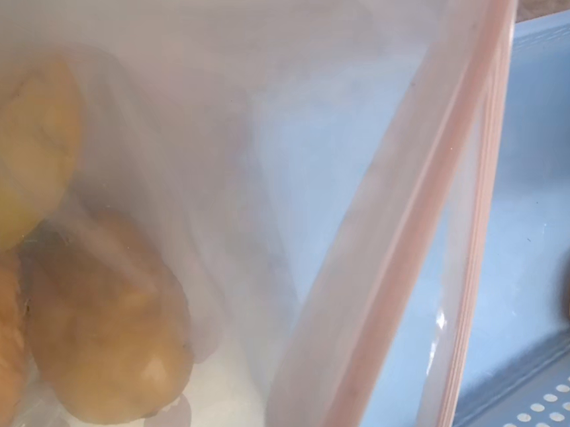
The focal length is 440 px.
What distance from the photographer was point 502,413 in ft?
1.04

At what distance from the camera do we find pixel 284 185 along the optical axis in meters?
0.26

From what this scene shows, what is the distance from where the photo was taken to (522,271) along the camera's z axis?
0.34 meters

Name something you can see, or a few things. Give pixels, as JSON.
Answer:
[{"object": "clear zipper bag", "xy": [272, 139]}]

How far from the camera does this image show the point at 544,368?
0.35 m

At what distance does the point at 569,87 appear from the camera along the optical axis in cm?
35.7

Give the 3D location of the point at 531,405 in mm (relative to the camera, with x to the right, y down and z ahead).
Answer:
(182, 133, 318)

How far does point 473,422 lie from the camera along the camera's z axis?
0.32 m

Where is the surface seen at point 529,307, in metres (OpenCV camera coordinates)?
(0.192, 0.070, 0.343)

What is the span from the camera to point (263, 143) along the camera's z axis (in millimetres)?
257

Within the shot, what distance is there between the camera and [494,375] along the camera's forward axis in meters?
0.33
